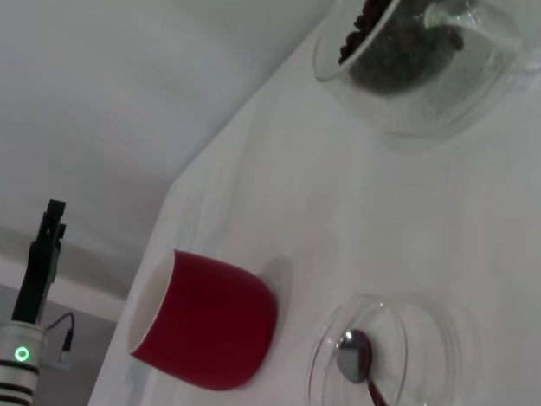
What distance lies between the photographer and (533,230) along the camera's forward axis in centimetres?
22.1

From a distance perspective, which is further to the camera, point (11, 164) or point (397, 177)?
point (11, 164)

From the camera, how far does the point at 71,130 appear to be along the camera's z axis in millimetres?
919

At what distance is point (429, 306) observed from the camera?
0.257 metres

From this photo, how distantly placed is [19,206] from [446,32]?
1.187 metres

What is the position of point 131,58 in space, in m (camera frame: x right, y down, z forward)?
(-0.192, -0.200, 0.733)

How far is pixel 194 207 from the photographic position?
2.545 ft

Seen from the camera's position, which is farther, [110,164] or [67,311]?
[67,311]

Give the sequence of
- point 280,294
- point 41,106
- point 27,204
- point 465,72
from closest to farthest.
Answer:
1. point 465,72
2. point 280,294
3. point 41,106
4. point 27,204

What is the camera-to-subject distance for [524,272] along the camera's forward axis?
21.7cm

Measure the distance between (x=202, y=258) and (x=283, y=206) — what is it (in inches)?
4.23

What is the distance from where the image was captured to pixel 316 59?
316 mm

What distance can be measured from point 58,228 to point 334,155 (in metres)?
0.381

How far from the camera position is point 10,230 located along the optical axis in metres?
1.382

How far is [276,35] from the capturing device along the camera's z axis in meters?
0.646

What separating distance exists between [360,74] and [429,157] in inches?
2.66

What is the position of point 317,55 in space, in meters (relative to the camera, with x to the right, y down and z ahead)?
(0.028, -0.089, 0.318)

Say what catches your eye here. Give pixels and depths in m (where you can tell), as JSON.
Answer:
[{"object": "glass", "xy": [443, 79]}, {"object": "beans", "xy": [365, 22], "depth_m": 0.306}]
